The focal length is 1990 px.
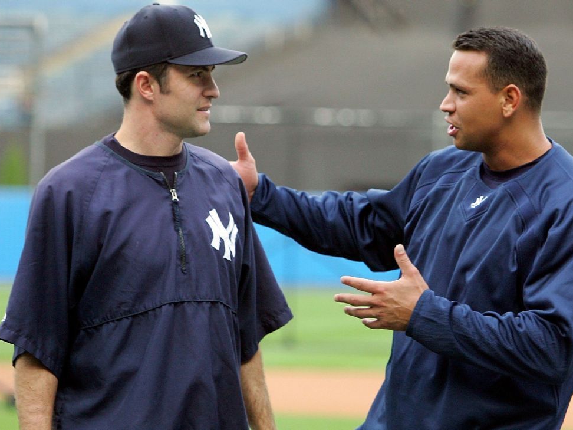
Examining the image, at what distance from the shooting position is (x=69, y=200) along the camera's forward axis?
6.46 m

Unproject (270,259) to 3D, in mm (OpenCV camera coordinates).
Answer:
(-322, 923, 41099)

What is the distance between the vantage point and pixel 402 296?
6.95 meters

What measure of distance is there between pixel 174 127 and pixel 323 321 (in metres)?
27.5

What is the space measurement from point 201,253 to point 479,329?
0.98 meters

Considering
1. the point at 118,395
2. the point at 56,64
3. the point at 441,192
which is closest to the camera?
the point at 118,395

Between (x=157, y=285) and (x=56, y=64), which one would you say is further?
(x=56, y=64)

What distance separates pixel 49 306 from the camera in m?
6.46

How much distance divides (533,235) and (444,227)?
0.61 m

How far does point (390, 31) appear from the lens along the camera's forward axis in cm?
6528

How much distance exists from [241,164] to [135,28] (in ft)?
6.29

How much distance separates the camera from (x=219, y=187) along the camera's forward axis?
732 cm

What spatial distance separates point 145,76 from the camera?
692 cm

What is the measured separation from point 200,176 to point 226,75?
54007mm

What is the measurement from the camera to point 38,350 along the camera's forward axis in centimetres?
640

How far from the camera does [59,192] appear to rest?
6438mm

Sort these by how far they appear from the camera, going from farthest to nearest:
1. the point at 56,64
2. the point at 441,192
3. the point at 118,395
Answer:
the point at 56,64
the point at 441,192
the point at 118,395

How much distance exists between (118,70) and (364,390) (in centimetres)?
1535

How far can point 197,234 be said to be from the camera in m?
6.84

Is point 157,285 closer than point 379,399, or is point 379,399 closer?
point 157,285

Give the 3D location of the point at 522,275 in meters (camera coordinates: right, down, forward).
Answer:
(0.84, 0.21, 7.09)

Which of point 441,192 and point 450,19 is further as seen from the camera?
point 450,19

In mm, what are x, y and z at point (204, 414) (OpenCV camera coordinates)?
(-277, 671, 6718)
